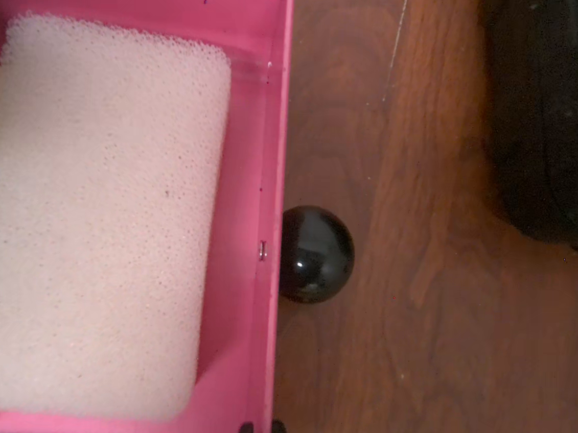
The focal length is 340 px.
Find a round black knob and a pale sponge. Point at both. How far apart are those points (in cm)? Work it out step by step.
Round black knob: pixel (317, 241), depth ≈ 11.8 cm
Pale sponge: pixel (74, 309), depth ≈ 10.5 cm
Difference across the image ≈ 7.8 cm
Depth difference = 11.8 − 10.5 = 1.3 cm
Straight-line distance = √(difference across the image² + depth difference²) = √(7.8² + 1.3²) = 7.9 cm
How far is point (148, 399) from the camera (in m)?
0.11
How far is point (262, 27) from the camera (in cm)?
13.2
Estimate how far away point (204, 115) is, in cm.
12.3
